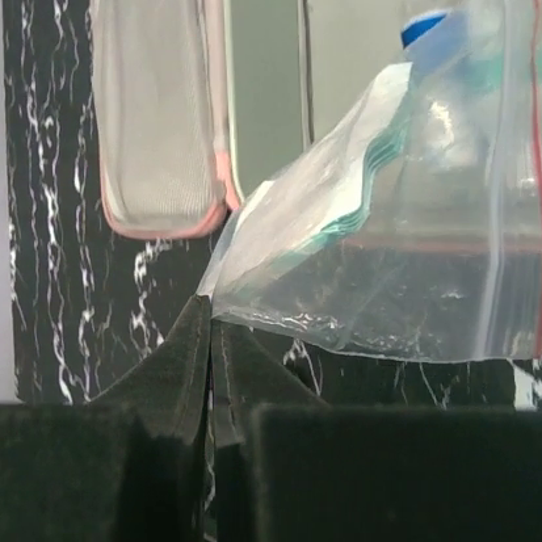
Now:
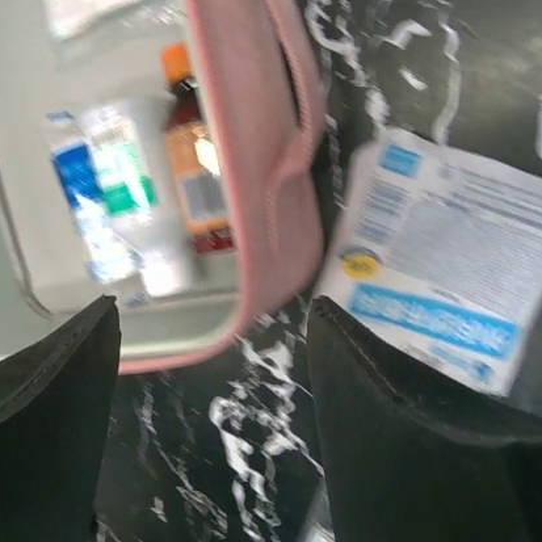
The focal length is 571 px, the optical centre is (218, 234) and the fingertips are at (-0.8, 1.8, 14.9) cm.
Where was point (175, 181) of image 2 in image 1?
out of view
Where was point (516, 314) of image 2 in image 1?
out of view
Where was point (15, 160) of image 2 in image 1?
[330, 40]
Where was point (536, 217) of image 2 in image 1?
out of view
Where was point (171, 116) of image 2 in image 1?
out of view
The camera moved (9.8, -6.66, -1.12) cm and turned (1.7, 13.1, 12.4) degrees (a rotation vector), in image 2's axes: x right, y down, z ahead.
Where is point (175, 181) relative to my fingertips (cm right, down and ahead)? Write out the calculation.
In image 1: out of view, so can't triangulate
Depth by eye ≈ 28.4 cm
Right of the camera = (x − centre x) × depth ÷ focal length = (175 − 218) × 28.4 ÷ 571 = -2.1 cm
Down from the camera = (y − centre y) × depth ÷ focal length = (181 − 234) × 28.4 ÷ 571 = -2.6 cm
From the fingertips = (right, down, depth) − fingertips = (-2.1, -2.6, 28.4) − (-0.8, 1.8, 14.9) = (-1.3, -4.4, 13.5) cm
Would the fingertips close on that exact spot? no
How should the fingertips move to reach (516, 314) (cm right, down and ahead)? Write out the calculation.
In image 1: out of view, so can't triangulate
Depth by eye ≈ 23.8 cm
Right of the camera = (x − centre x) × depth ÷ focal length = (516 − 218) × 23.8 ÷ 571 = 12.4 cm
Down from the camera = (y − centre y) × depth ÷ focal length = (314 − 234) × 23.8 ÷ 571 = 3.3 cm
From the fingertips = (right, down, depth) − fingertips = (12.4, 3.3, 23.8) − (-0.8, 1.8, 14.9) = (13.2, 1.5, 8.9) cm
Would the fingertips close on that exact spot? no
